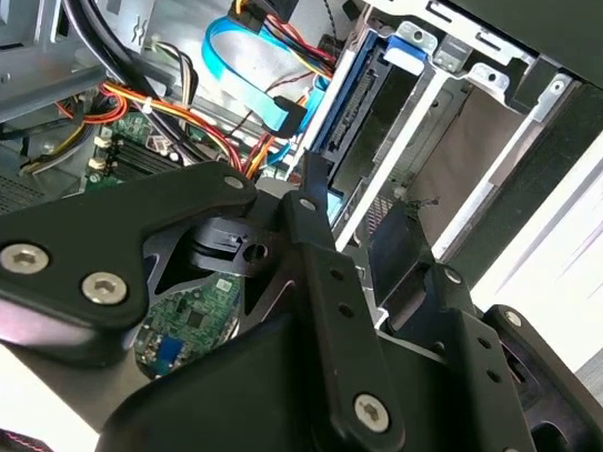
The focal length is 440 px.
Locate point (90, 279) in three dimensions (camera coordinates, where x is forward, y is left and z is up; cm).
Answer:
(6.8, 3.2, -0.8)

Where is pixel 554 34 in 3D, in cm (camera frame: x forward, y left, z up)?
(15.8, -9.3, 7.1)

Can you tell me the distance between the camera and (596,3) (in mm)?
153

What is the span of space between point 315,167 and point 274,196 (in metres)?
0.03

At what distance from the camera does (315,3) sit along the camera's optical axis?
1.036ft

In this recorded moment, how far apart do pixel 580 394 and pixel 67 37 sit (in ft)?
0.99

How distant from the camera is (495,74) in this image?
0.18 m

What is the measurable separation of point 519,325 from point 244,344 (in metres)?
0.08

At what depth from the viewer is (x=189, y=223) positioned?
93 mm

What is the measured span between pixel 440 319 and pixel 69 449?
0.08 meters

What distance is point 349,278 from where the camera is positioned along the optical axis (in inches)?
3.57

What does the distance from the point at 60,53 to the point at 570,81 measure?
0.887 feet

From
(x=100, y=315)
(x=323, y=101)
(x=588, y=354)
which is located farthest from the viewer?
(x=588, y=354)

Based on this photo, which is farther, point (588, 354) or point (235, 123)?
point (588, 354)

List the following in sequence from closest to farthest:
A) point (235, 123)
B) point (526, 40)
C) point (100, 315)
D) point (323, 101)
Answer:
point (100, 315)
point (526, 40)
point (323, 101)
point (235, 123)

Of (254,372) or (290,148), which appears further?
(290,148)

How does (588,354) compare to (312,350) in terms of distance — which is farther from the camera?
(588,354)

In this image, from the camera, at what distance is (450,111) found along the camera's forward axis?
339 mm

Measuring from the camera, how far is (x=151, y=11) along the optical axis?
0.904 feet

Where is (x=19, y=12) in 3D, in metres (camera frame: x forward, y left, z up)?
(0.213, 0.135, 0.102)

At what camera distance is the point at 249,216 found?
0.11 meters

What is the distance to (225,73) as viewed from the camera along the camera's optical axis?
17.2cm
